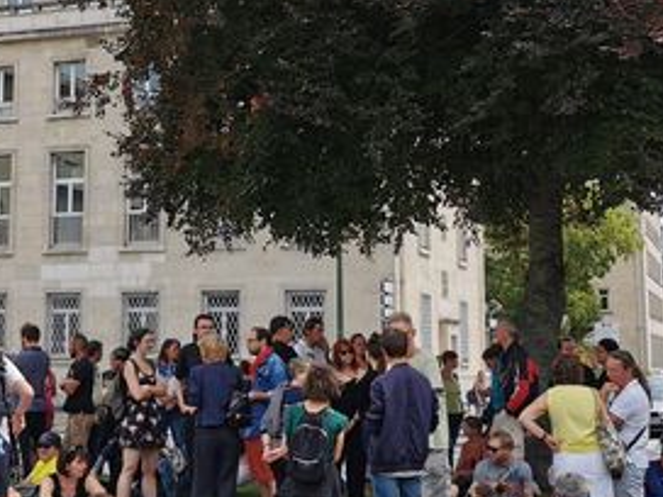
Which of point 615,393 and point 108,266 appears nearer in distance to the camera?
point 615,393

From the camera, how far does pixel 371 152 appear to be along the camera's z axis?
1154 centimetres

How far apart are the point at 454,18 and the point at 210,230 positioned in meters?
4.94

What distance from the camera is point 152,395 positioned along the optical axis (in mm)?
10899

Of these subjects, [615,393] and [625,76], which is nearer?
[615,393]

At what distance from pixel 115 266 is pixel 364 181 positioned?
2556 cm

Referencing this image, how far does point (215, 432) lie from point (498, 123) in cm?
496

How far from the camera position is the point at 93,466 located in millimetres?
11581

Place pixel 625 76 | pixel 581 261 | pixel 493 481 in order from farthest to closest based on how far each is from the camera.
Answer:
1. pixel 581 261
2. pixel 625 76
3. pixel 493 481

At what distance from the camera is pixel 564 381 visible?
29.0 ft

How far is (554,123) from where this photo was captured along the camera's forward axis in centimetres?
1231

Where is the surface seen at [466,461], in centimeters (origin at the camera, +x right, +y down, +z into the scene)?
(138, 219, 1131)

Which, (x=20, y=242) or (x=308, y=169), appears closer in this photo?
(x=308, y=169)

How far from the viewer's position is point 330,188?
12842mm

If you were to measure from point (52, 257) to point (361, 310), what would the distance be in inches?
438

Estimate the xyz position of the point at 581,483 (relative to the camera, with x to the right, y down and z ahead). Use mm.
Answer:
(1712, 1630, 7694)

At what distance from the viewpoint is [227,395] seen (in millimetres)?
9935

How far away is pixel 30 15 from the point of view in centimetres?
3895

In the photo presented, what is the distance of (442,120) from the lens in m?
13.0

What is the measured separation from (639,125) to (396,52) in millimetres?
2693

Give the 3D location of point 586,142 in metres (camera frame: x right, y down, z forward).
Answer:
(2.61, -1.09, 11.75)

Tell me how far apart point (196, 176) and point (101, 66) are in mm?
25942

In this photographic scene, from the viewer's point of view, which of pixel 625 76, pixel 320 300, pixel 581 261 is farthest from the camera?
pixel 581 261
